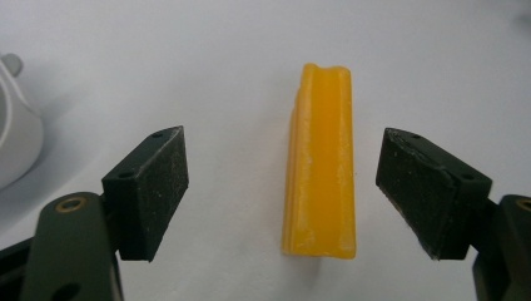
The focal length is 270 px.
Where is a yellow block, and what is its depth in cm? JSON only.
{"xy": [319, 228], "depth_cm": 13.2}
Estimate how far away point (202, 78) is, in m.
0.24
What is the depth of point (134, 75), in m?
0.24
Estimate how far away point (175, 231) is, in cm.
19.3
